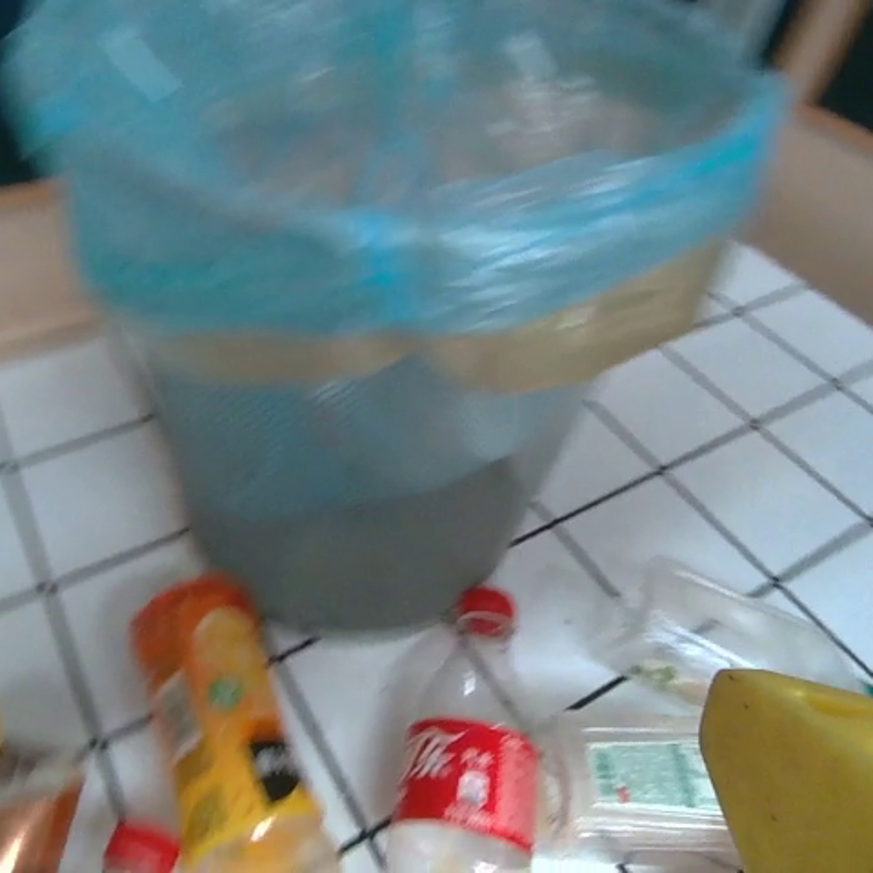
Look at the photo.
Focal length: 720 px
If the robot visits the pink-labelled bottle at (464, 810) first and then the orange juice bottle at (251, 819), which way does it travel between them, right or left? Left
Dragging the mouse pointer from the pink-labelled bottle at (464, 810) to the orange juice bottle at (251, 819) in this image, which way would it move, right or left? Left
